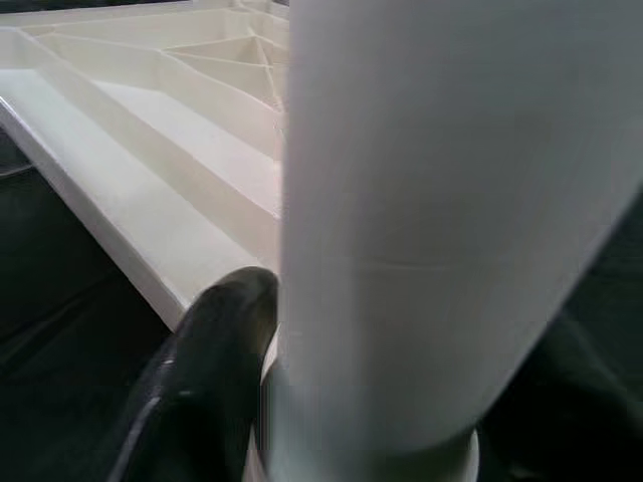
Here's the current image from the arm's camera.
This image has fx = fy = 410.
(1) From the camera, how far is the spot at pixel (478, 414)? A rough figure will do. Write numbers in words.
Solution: sixty-one millimetres
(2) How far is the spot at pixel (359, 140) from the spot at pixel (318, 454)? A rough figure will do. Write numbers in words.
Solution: forty-eight millimetres
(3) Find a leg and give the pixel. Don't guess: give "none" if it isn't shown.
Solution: (442, 200)
